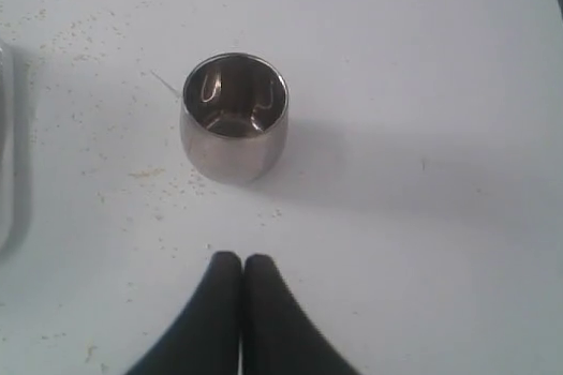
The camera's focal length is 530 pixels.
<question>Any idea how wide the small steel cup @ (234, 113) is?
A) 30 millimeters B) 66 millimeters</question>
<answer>B</answer>
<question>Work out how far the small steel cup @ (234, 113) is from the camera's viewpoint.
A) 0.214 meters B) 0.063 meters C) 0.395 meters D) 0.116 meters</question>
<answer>C</answer>
